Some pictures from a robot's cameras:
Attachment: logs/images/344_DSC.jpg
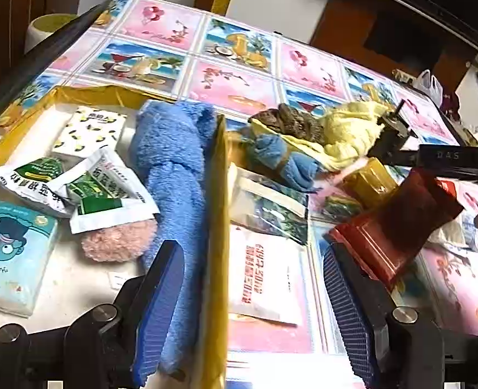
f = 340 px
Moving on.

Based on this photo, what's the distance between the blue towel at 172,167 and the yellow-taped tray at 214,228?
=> 6.1 cm
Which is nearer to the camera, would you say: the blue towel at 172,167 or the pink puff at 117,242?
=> the pink puff
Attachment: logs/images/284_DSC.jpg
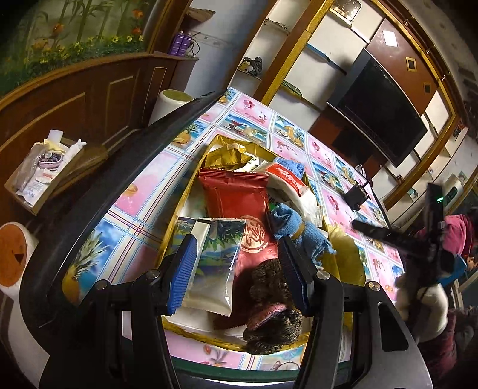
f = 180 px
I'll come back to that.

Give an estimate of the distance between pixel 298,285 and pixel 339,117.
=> 187.7 cm
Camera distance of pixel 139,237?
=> 16.2 cm
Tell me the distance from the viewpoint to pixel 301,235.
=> 17.6 cm
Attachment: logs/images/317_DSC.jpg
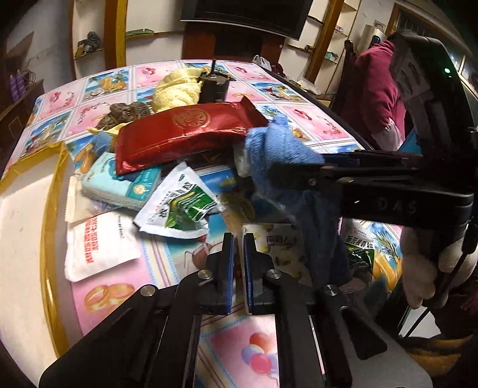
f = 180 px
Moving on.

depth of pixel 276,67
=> 156.2 cm
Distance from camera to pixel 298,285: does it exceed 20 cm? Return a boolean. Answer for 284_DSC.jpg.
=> false
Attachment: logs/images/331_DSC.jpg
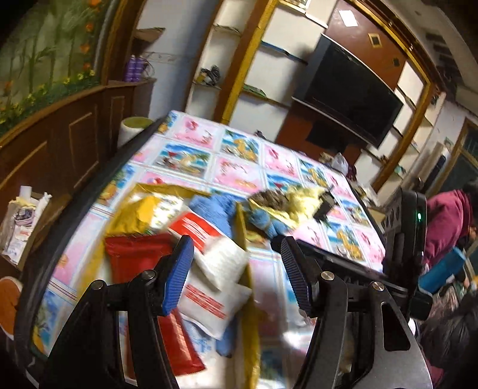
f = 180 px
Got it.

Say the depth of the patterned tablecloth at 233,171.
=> 46.6 cm
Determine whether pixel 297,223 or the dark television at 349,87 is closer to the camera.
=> pixel 297,223
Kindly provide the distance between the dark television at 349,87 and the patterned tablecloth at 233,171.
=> 155.9 cm
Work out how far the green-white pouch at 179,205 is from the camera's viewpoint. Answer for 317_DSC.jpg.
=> 14.7 cm
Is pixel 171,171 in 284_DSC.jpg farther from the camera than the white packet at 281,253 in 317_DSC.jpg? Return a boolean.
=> true
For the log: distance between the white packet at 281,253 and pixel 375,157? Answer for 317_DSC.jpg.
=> 11.7 cm
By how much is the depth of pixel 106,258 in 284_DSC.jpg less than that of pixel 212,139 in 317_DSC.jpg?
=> 4.7 cm
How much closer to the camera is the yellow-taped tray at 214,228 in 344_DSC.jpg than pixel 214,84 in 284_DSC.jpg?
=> 124.8 cm
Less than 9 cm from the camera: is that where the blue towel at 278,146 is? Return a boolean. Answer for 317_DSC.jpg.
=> false
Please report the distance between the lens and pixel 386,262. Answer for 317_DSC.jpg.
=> 16.8 cm
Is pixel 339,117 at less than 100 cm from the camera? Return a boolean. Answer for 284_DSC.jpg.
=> false
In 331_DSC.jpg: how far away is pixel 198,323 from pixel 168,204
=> 18.0 cm
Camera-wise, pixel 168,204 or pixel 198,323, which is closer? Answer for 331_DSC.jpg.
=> pixel 198,323
